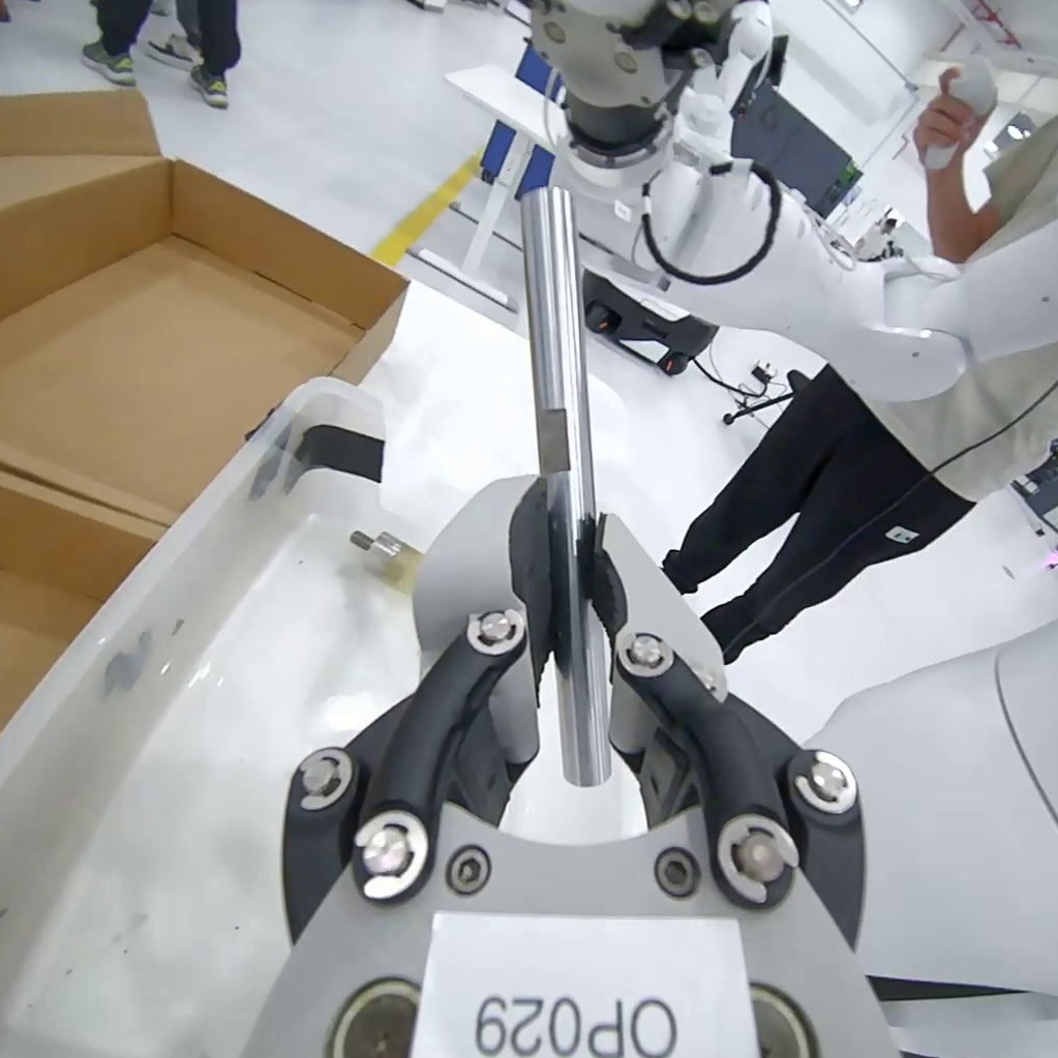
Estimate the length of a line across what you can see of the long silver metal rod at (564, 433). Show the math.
Real size ≈ 15.4 cm
Endpoints: (547, 187), (589, 786)
Size in the image = √((589 - 547)² + (786 - 187)²) = 600 px
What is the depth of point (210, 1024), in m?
0.16
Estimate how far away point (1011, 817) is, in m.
0.23
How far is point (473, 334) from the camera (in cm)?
55.6
